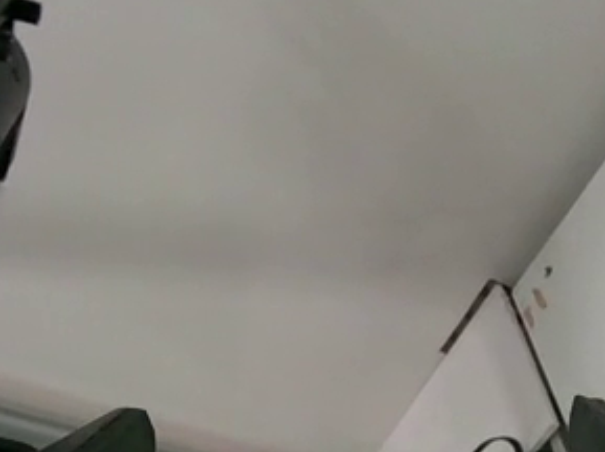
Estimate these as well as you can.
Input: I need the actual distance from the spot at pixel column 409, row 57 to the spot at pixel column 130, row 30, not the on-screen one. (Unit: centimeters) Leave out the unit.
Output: 20.7
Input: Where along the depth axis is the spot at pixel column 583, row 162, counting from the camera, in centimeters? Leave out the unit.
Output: 70.1
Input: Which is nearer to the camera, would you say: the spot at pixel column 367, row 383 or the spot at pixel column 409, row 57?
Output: spot at pixel column 409, row 57
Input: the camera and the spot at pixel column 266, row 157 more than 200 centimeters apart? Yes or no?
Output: no
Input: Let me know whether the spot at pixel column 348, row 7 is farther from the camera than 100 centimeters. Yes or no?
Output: no
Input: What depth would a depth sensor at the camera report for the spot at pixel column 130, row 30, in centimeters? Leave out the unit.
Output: 63.2
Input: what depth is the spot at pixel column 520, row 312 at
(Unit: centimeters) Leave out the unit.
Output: 70.9
